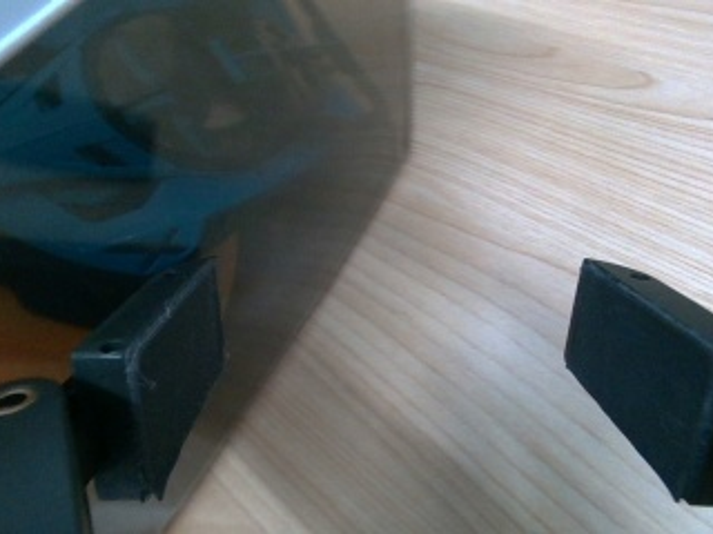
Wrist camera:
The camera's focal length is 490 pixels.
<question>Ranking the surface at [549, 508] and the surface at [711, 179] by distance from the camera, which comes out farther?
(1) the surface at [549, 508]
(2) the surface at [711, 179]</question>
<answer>2</answer>
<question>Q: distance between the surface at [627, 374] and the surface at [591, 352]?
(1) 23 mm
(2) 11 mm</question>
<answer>2</answer>
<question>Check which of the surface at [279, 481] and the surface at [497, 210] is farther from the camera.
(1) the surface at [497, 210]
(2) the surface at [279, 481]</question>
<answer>1</answer>
